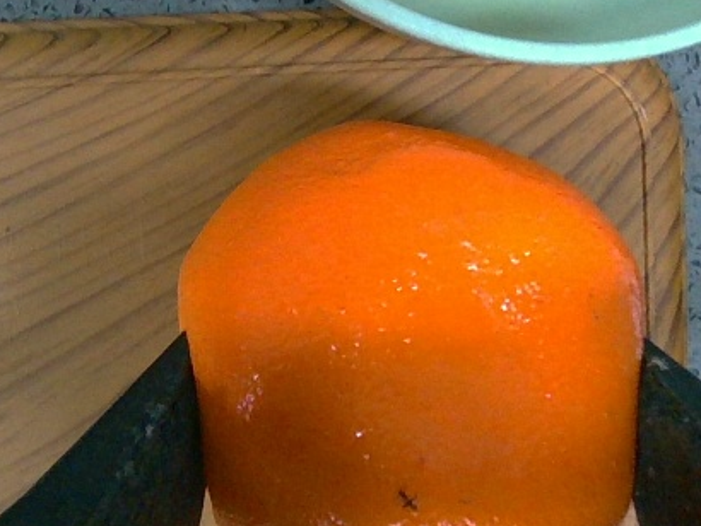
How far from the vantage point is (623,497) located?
90 millimetres

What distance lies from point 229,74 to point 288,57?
0.040 ft

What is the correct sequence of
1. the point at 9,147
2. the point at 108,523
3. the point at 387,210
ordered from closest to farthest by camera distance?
the point at 108,523 < the point at 387,210 < the point at 9,147

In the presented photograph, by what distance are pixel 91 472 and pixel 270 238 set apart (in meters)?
0.034

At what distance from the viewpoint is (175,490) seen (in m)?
0.081

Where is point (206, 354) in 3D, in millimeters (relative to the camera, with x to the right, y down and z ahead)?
(-18, 12, 87)

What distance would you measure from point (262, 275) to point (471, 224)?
2.7cm

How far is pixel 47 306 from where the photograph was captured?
0.434ft

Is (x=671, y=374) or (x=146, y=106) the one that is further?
(x=146, y=106)

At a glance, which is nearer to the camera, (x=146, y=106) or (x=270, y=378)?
(x=270, y=378)

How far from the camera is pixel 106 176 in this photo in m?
0.133

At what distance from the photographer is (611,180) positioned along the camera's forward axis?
0.484ft

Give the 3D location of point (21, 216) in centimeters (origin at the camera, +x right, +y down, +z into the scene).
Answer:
(-6.4, -0.9, 13.1)

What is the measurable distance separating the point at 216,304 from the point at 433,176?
33mm

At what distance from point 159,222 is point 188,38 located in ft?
0.123

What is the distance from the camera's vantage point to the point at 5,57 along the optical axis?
0.130m

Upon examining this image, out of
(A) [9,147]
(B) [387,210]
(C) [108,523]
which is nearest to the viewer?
(C) [108,523]

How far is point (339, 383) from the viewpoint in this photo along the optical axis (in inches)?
3.23

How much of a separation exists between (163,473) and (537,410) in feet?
0.146

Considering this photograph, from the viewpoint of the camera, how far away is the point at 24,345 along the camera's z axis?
0.132 m

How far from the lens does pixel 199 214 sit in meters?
0.135

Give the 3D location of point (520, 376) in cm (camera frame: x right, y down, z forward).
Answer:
(2.1, 1.4, 8.4)
